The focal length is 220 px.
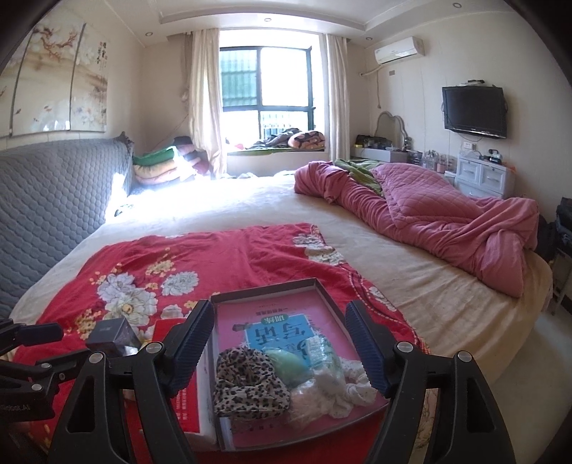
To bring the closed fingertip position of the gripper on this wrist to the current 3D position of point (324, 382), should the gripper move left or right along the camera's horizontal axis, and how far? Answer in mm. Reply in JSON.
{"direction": "right", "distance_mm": 49}

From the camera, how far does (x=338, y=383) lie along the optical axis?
0.723ft

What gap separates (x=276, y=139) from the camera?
3071mm

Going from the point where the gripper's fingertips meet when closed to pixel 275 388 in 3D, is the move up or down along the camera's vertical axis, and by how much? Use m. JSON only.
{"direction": "down", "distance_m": 0.133}

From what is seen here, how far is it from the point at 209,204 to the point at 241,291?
85.7 centimetres

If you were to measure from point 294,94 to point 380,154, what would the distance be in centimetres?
191.6

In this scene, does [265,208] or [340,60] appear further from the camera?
[340,60]

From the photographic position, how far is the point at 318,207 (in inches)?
40.58

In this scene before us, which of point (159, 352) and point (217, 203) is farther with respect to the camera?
point (217, 203)

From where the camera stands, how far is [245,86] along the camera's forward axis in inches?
116.25

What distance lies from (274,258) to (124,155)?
174.5 centimetres

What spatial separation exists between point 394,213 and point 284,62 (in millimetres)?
3765

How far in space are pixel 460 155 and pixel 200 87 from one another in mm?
2946

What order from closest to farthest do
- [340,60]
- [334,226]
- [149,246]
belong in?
[149,246], [334,226], [340,60]

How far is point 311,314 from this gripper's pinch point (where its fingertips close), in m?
0.29

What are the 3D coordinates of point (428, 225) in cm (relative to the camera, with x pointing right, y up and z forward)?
(47.3, 6.2, 59.9)

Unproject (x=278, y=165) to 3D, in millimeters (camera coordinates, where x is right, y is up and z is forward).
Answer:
(-44, 1109, 2977)

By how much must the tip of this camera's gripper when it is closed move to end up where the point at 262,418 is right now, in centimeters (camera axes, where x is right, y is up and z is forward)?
(-2.2, -14.9, 5.2)

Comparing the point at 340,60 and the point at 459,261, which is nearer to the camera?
the point at 459,261

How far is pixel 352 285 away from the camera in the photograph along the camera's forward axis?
0.45 metres

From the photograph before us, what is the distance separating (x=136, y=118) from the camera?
1947 millimetres

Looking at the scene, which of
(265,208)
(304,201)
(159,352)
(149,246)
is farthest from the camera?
(304,201)

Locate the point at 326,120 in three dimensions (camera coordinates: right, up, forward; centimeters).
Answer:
(64.7, 179.1, 279.4)

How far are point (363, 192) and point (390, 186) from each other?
144mm

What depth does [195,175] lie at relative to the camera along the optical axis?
6.469ft

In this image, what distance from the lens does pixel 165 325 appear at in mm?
269

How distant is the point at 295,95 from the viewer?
319.0 centimetres
